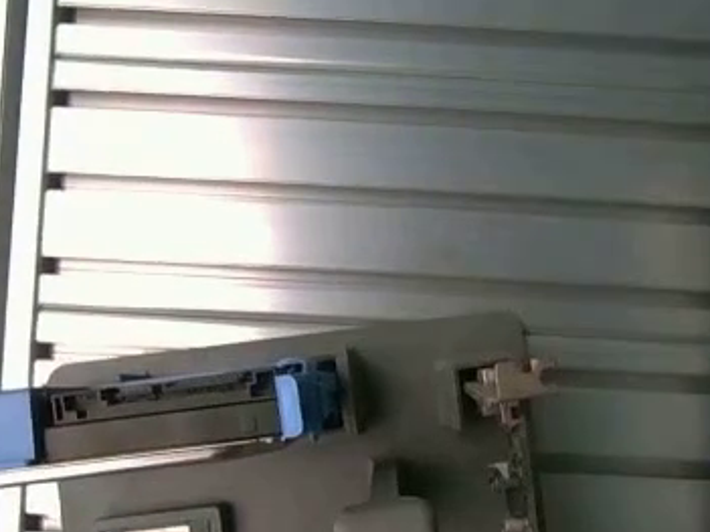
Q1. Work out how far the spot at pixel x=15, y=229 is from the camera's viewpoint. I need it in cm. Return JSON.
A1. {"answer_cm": 38.7}

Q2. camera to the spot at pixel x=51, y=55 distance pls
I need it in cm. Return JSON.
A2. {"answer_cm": 39.7}

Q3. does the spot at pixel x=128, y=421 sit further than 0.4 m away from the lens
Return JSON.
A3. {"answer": false}

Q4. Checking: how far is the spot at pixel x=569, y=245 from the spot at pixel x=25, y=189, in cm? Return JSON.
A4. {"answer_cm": 25.8}

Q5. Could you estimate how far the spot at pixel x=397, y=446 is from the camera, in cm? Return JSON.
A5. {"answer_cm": 35.5}

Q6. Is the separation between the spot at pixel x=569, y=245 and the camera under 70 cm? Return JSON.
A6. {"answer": true}

